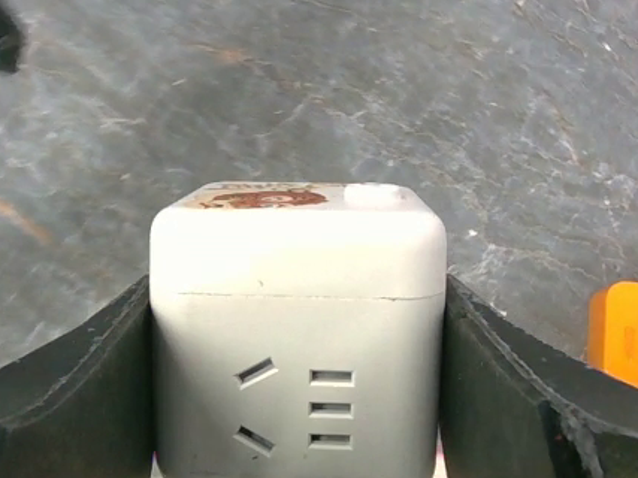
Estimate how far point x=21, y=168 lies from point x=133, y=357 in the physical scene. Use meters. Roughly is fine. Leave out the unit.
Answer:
0.35
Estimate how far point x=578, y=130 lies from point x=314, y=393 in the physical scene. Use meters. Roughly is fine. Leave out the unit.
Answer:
0.32
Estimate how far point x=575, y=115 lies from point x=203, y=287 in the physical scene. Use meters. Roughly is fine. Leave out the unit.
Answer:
0.33
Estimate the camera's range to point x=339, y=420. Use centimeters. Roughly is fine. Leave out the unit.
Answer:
12
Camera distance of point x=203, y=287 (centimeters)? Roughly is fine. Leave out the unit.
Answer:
12
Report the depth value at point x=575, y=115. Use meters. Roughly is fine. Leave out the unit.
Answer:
0.39
